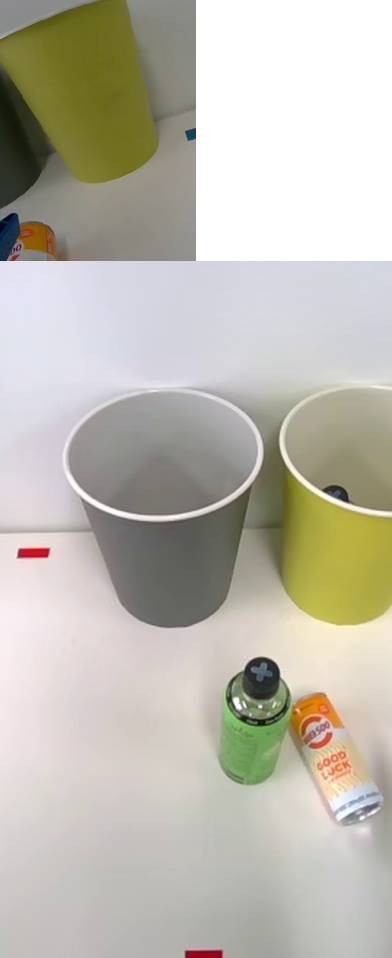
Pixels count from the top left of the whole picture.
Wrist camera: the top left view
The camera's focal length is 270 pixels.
the depth at the light green bin at (85, 92)?
[a] 13.4 inches [b] 19.3 inches [c] 9.3 inches
Answer:
a
What's the z-distance of point (29, 98) from the camera?
[a] 67.7 inches [b] 14.5 inches [c] 6.7 inches [d] 31.4 inches
Answer:
b
Camera distance of point (31, 48)?
[a] 8.1 inches [b] 12.5 inches
Answer:
b
How far would I have to move to get from the light green bin at (85, 92) to point (172, 180) in a straight line?
[a] 6.2 inches [b] 8.9 inches
Answer:
a
Which one is less deep in the scene, point (88, 24) or point (148, 26)?
[a] point (148, 26) [b] point (88, 24)
Answer:
b
Give me the depth of point (173, 12).
[a] 11.1 inches [b] 18.0 inches
Answer:
b
At what distance from the camera does point (194, 224) appear?
[a] 4.9 inches [b] 1.2 inches [c] 10.0 inches [d] 2.4 inches
Answer:
c
Q: distance between point (173, 12) and point (88, 24)?
[a] 8.6 inches [b] 17.3 inches [c] 2.2 inches [d] 4.3 inches
Answer:
a
